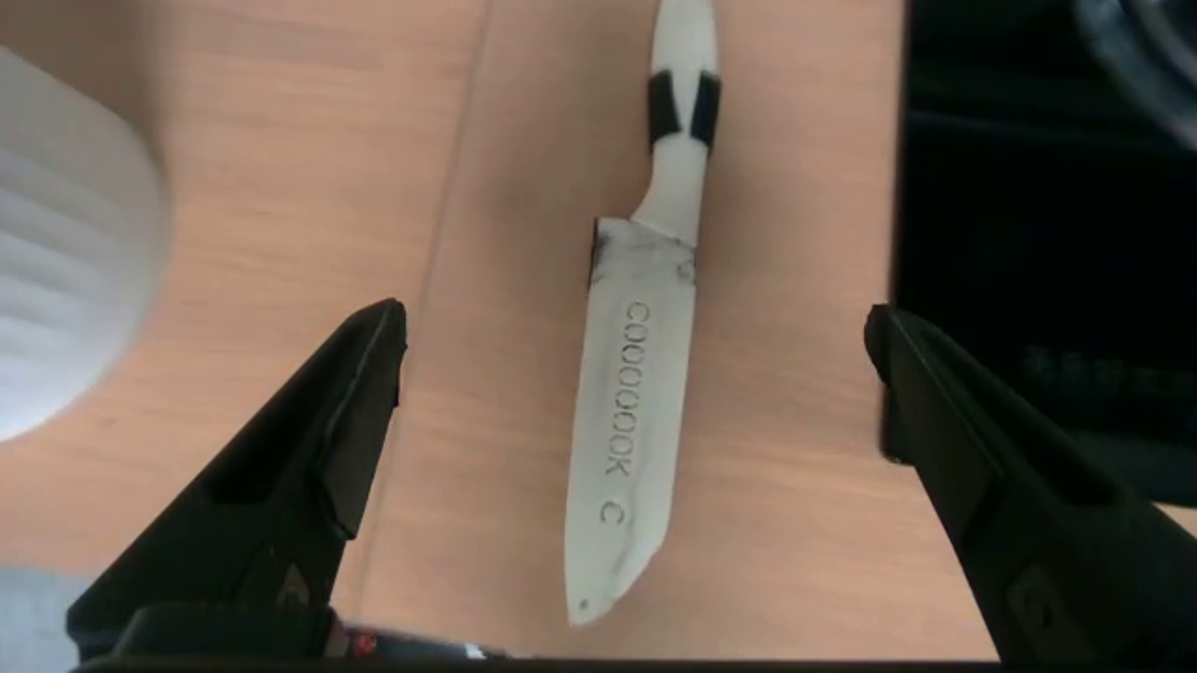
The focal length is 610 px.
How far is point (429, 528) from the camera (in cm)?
24.0
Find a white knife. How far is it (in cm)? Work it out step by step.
Pixel: (642, 272)
Opposite edges: (590, 307), (692, 318)
Span in pixels = sqrt((692 - 590)^2 + (318 - 307)^2) = 103 px
Actual span: about 4.1 cm
Depth = focal length * actual span / span in pixels = 610 * 4.1 / 103 = 24.3 cm
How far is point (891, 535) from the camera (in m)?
0.234
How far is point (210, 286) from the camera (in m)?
0.266
